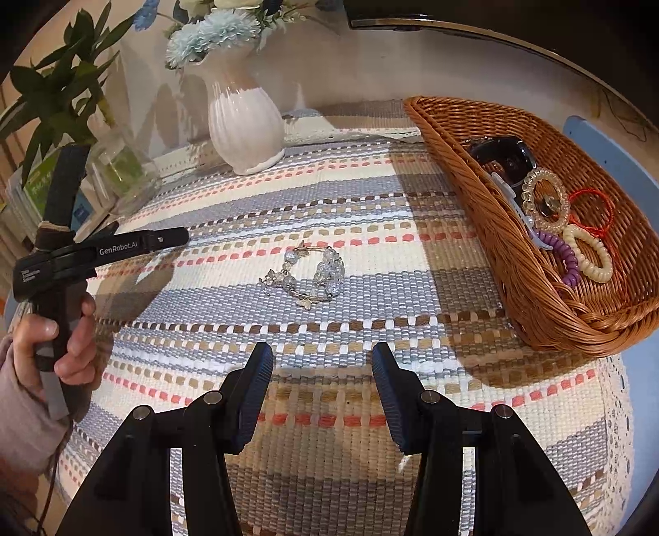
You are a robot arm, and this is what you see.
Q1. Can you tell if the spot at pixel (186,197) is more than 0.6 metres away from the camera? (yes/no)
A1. No

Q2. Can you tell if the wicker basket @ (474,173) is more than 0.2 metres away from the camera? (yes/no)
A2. No

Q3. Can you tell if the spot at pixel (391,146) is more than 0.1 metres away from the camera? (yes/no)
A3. Yes

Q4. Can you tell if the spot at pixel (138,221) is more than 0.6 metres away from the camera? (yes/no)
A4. No

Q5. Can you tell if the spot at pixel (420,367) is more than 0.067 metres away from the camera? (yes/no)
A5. Yes

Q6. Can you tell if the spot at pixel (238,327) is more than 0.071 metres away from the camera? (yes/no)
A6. Yes

